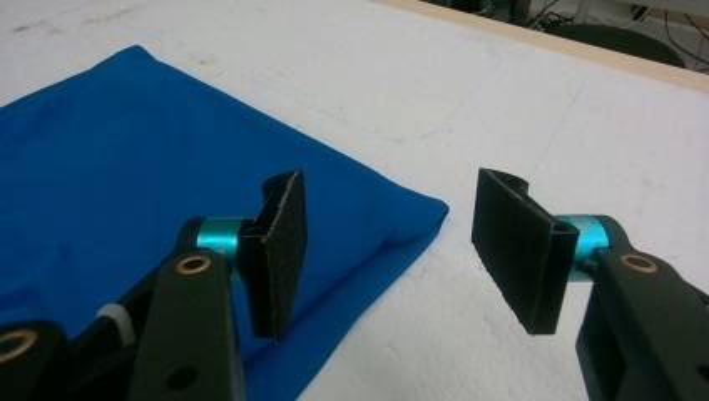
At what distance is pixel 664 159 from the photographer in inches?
9.48

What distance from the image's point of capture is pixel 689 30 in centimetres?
164.6

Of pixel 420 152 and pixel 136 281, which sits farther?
pixel 420 152

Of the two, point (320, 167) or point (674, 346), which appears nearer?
point (674, 346)

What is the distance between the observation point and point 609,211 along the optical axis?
0.696 ft

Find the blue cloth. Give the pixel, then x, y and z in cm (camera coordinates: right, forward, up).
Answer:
[101, 167], at (-17.0, 24.3, 2.2)

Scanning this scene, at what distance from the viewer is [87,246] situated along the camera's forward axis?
0.202m

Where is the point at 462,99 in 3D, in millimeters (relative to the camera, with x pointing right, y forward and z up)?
(87, 292, 81)

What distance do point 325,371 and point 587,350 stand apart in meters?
0.113

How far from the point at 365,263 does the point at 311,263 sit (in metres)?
0.027

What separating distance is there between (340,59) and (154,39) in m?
0.205

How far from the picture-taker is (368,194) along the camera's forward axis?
8.44 inches

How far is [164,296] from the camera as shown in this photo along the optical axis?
0.062m

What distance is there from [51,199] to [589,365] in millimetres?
284

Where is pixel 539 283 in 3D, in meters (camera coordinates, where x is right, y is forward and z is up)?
(0.041, 0.080, -0.018)

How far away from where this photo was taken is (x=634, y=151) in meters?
0.246

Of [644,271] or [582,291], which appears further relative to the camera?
[582,291]

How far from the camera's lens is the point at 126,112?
285 millimetres
